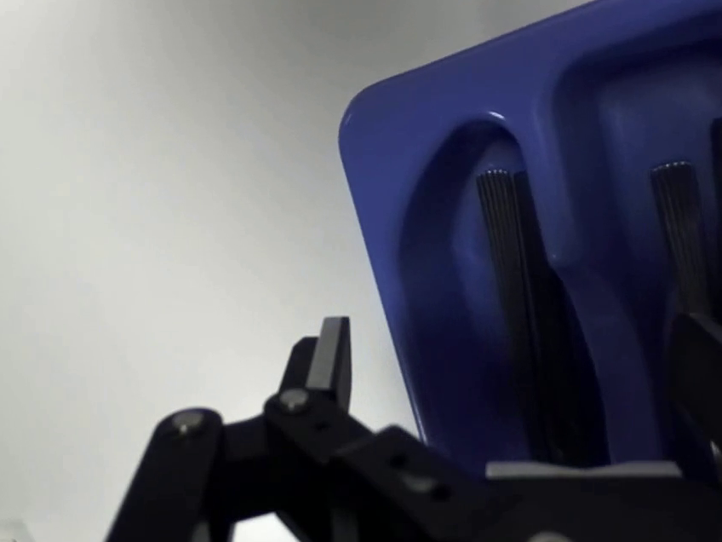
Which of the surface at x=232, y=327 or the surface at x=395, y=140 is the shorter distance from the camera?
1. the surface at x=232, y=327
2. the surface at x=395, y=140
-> 2
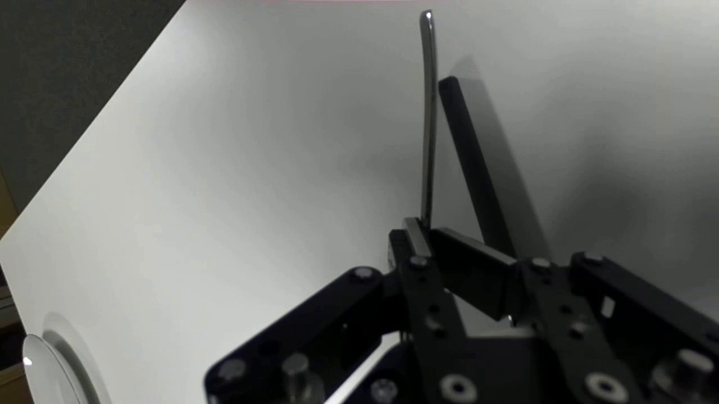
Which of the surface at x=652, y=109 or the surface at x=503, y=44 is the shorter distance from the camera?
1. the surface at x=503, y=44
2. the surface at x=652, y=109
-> 2
